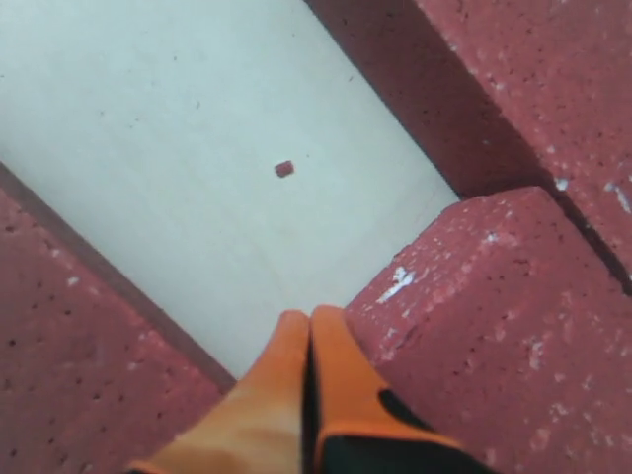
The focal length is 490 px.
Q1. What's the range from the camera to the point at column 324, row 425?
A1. 2.8 inches.

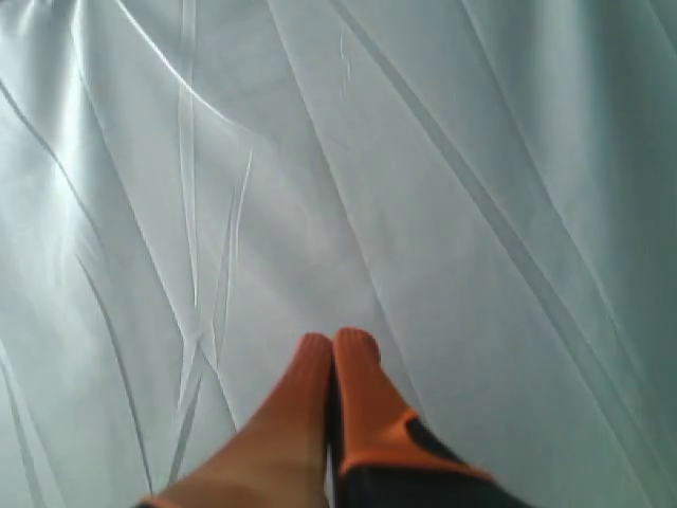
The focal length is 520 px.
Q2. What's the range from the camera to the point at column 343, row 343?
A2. 4.2 inches.

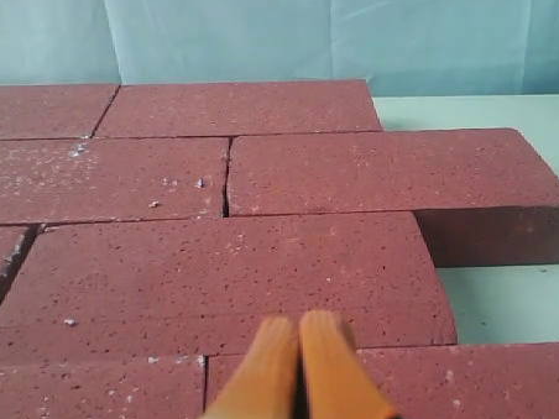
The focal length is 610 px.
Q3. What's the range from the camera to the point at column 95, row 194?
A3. 16.5 inches.

